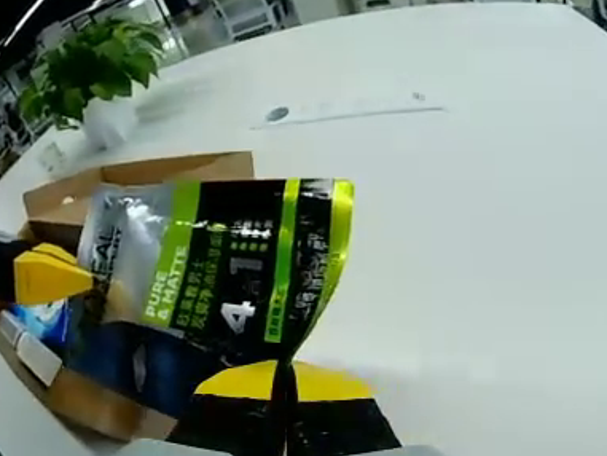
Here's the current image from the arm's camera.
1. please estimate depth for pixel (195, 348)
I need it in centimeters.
approx. 13.6 centimeters
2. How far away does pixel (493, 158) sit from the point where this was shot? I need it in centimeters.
approx. 29.8 centimeters
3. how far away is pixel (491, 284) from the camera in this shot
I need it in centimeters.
approx. 21.8 centimeters
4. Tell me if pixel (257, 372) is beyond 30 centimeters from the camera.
no
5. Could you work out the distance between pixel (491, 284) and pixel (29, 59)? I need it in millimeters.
approx. 6986 millimeters
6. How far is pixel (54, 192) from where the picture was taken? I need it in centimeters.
approx. 39.6 centimeters
